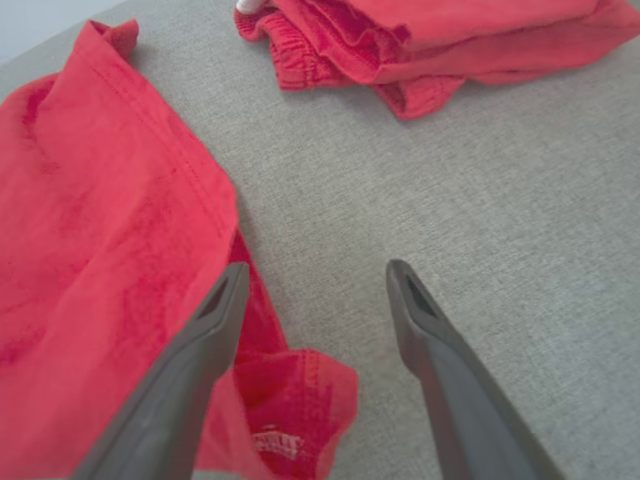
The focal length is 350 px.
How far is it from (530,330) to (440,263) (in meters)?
0.042

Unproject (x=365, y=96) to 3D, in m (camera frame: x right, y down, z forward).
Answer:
(0.024, -0.075, 0.184)

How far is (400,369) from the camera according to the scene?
0.125m

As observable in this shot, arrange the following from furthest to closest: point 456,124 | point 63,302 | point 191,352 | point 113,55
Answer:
point 113,55
point 456,124
point 63,302
point 191,352

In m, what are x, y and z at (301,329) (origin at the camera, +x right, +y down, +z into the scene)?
(-0.007, 0.036, 0.137)

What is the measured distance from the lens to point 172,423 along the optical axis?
0.063 metres

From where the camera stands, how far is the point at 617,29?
0.515ft

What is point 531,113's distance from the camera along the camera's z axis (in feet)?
0.540

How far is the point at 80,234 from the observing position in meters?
0.160

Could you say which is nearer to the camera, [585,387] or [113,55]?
[585,387]

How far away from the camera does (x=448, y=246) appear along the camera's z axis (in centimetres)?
14.2

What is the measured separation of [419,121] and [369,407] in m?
0.133

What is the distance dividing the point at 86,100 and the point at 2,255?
104 mm

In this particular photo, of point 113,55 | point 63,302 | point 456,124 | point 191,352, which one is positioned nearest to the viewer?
point 191,352

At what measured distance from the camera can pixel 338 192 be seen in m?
0.161

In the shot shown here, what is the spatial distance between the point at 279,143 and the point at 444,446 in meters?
0.152

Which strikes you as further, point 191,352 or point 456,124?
point 456,124

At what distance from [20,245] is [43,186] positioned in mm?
33

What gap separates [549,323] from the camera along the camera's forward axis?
12.4 cm

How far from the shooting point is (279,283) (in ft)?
0.478

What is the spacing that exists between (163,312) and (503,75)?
0.602ft

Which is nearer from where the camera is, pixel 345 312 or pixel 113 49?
pixel 345 312

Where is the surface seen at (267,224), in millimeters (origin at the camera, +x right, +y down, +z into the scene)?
(-24, -7, 159)
